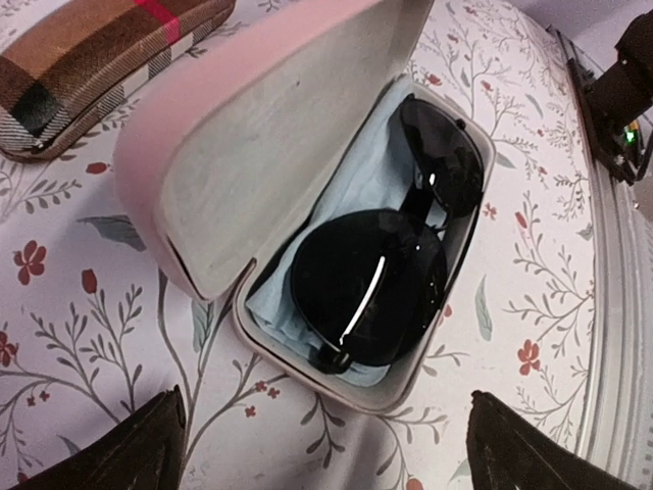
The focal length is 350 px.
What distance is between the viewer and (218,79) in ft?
0.18

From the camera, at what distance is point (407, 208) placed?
0.15 m

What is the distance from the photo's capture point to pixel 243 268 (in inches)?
4.58

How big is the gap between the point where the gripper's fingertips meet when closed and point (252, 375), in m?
0.03

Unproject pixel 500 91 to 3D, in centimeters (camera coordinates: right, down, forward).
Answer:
(14.1, -11.8, 23.5)

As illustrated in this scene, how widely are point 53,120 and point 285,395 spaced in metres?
0.13

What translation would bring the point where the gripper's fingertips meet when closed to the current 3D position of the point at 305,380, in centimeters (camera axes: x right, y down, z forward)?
(-0.6, -0.6, 1.4)

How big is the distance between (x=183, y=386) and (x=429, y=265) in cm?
9.7

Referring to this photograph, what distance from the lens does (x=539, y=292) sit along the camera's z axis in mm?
165

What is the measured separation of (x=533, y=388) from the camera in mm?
141

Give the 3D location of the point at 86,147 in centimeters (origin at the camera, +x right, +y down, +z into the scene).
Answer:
(-10.5, -4.1, 12.6)

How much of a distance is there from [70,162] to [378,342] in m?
0.14

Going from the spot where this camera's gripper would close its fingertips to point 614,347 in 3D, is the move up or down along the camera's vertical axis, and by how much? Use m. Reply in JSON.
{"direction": "down", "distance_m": 0.021}

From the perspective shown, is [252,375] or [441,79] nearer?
[252,375]

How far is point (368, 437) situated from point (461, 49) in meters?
0.28

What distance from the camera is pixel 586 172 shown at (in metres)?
0.23

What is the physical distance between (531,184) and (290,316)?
0.18 metres

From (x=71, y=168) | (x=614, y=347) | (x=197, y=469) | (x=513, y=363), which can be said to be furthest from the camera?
(x=614, y=347)

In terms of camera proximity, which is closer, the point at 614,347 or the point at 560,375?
the point at 560,375

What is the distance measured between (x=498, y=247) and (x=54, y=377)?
0.21 m

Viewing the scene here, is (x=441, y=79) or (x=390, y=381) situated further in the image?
(x=441, y=79)

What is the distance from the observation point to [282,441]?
10.6 cm

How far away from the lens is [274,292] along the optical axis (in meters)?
0.11

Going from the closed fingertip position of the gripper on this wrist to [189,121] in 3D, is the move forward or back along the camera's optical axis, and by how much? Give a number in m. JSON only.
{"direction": "back", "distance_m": 0.043}

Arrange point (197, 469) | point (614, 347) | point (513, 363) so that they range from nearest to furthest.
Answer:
point (197, 469) → point (513, 363) → point (614, 347)

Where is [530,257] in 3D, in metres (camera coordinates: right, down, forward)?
(0.116, 0.010, 0.172)

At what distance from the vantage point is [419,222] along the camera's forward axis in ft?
0.42
